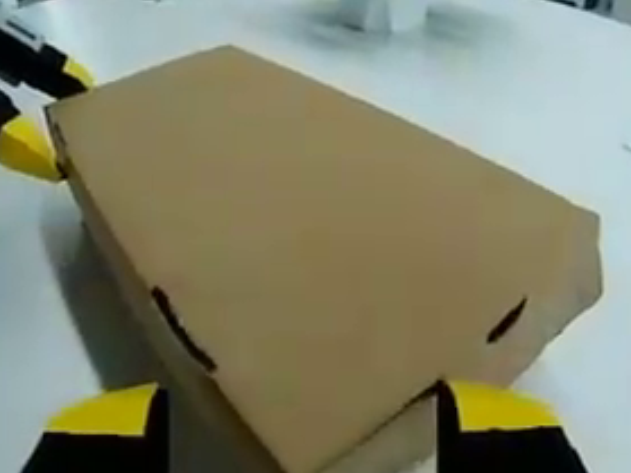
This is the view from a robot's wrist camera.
Q1. depth from camera for the surface at (344, 35)
Answer in centimetres. No need to be exact. Leave out the unit.
A1. 67

Q2. How far apart, point to point, are the surface at (381, 123) and the surface at (568, 311) in centimetres? No need to be exact. Leave out the unit.
A2. 12

Q3. What is the depth value of the surface at (136, 336) in centimetres? No need to be exact. Leave out the unit.
A3. 25

